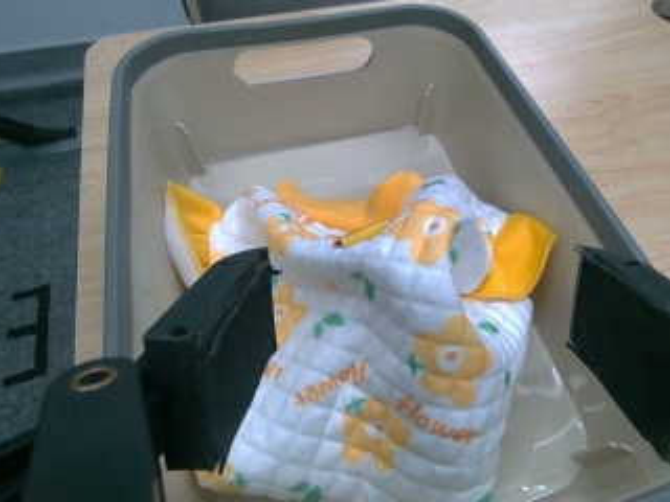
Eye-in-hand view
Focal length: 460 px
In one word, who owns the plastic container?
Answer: Unknown
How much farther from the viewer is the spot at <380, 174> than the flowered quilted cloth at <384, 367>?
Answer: 0.143 m
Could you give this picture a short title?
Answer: Floral cloth in a bin
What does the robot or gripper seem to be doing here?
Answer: It seems to be reaching into a plastic bin to handle a piece of fabric.
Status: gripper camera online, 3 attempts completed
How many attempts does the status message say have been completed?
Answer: 3 attempts
